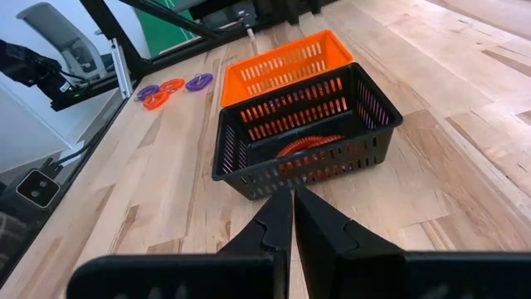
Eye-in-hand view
How far away from the fingertips is the black bin at (303,137)?
1. 96 mm
2. 23 mm
3. 47 mm
4. 197 mm
4.
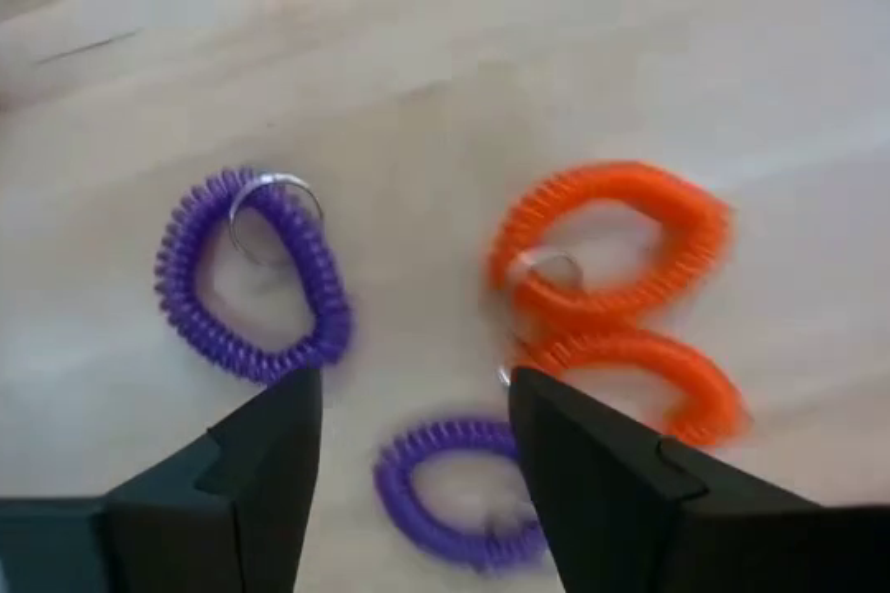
How far away from the fingertips is the purple spring keychain at (454,491)?
1. 30 mm
2. 65 mm
3. 141 mm
2.
